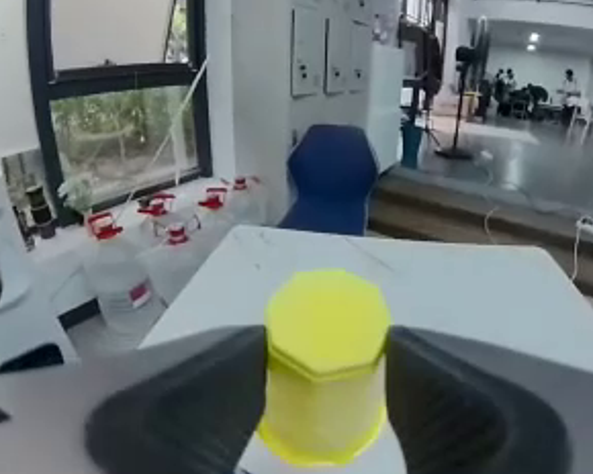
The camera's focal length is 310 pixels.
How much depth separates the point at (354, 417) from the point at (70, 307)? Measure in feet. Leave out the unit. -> 3.9
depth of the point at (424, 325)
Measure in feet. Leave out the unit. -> 1.4
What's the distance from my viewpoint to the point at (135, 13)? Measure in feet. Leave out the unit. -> 4.5
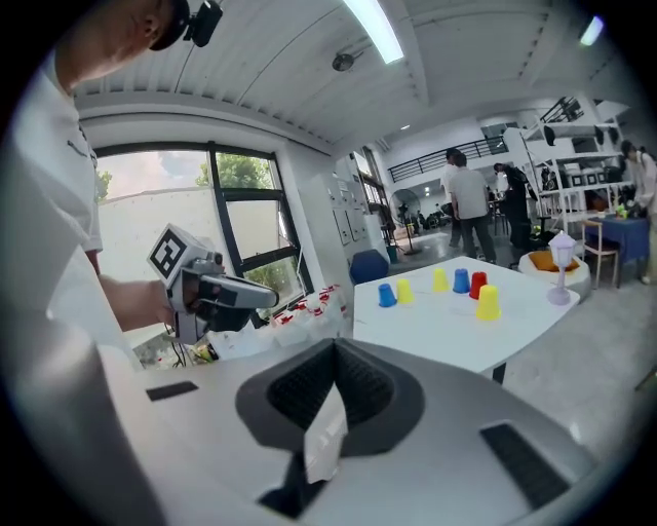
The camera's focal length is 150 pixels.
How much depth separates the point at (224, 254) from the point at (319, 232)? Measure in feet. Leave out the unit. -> 1.7
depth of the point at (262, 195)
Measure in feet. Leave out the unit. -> 6.1
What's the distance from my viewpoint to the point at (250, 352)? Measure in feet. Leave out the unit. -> 3.1
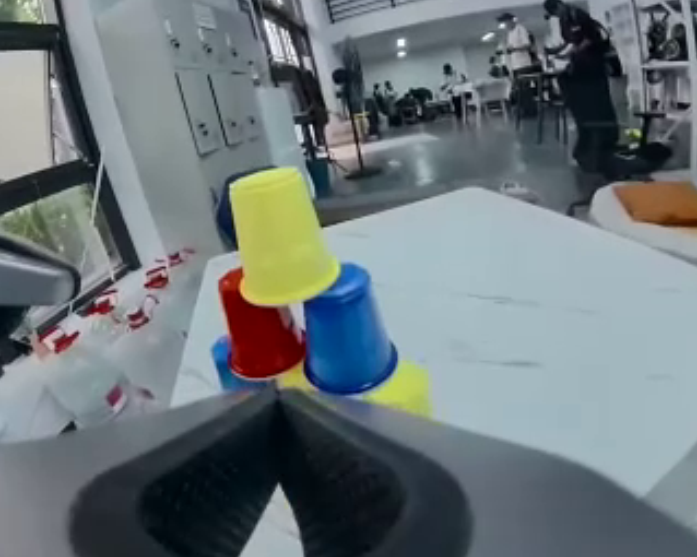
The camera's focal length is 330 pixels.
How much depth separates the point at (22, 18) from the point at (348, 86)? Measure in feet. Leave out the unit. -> 6.6
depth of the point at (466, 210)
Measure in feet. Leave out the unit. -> 2.4
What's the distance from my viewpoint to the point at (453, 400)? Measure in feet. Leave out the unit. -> 1.0
